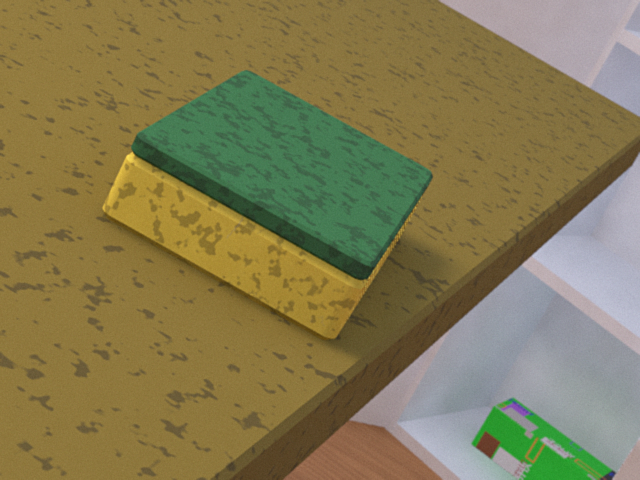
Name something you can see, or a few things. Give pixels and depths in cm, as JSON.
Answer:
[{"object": "sponge", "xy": [269, 199], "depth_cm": 39.8}]

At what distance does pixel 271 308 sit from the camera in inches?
15.79

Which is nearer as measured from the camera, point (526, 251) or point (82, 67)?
point (82, 67)

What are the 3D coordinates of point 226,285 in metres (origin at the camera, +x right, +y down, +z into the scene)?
(-0.025, 0.012, 0.403)

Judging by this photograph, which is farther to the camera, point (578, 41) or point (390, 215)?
point (578, 41)

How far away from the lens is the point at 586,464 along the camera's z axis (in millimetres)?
2059

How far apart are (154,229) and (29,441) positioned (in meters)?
0.115

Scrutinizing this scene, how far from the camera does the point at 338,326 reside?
0.399 meters

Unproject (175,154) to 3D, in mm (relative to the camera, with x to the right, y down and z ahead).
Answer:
(-38, -22, 396)

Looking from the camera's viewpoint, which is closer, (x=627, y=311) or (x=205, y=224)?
(x=205, y=224)

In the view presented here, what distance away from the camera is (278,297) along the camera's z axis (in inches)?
15.71

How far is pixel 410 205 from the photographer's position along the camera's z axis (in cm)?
45.0

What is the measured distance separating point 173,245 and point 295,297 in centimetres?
3.5

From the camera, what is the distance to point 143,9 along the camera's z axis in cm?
60.3

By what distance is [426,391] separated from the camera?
2071 millimetres

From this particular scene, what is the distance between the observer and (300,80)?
0.619 metres

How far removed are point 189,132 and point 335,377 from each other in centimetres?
8.1

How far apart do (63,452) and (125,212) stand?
0.380ft
